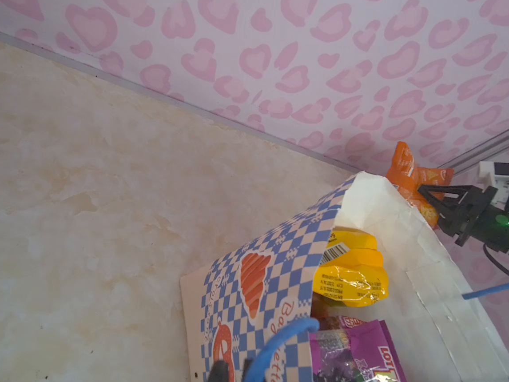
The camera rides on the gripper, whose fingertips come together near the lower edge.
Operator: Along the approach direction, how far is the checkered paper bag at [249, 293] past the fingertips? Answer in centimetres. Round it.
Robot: 12
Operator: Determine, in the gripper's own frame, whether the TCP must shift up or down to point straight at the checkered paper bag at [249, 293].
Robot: down
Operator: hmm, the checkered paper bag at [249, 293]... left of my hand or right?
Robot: right
